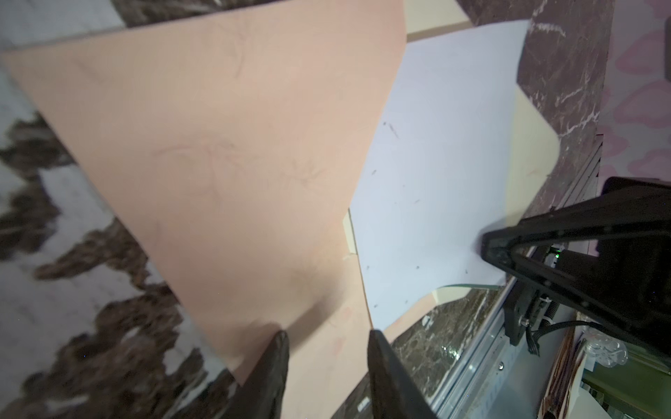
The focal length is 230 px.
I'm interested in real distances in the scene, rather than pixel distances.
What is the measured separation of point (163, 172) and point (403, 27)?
4.30 inches

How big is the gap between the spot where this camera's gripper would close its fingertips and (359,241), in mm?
43

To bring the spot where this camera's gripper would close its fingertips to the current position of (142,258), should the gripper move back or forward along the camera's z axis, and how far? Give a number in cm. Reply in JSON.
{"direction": "back", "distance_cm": 2.8}

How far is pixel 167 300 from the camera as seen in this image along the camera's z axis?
2.81 inches

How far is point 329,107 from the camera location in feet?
0.294

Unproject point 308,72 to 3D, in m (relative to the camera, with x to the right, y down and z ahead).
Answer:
(-0.006, -0.045, 0.082)

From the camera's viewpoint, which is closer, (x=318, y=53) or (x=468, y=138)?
(x=318, y=53)

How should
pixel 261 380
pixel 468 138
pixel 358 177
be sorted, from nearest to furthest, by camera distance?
pixel 261 380
pixel 358 177
pixel 468 138

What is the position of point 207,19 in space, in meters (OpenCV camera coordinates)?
(-0.033, -0.049, 0.065)

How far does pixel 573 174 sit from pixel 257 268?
0.470 m

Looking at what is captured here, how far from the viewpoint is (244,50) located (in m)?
0.070

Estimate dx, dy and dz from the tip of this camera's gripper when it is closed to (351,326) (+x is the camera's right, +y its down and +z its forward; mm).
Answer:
(14, 5, 26)

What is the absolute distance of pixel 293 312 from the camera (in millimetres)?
98

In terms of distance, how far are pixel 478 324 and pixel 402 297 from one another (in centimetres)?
14.2

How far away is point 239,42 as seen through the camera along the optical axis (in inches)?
2.73

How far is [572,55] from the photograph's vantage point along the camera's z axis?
25.1 cm

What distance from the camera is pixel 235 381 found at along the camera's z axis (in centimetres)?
8.9

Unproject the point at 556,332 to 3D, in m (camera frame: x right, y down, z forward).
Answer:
(0.433, 0.218, 0.441)

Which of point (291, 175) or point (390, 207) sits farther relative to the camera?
point (390, 207)

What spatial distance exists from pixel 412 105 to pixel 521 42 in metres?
0.140

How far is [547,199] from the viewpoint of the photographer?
0.288 metres

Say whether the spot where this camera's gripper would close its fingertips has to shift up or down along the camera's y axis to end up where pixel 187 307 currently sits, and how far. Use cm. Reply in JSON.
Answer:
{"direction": "up", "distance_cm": 2.1}

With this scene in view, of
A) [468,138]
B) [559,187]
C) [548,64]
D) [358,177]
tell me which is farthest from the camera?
[559,187]

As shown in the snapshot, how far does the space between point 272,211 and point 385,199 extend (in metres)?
0.057

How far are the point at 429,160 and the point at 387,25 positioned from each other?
0.206 feet

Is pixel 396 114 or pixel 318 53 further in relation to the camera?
pixel 396 114

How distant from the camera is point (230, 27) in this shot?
6.8 centimetres
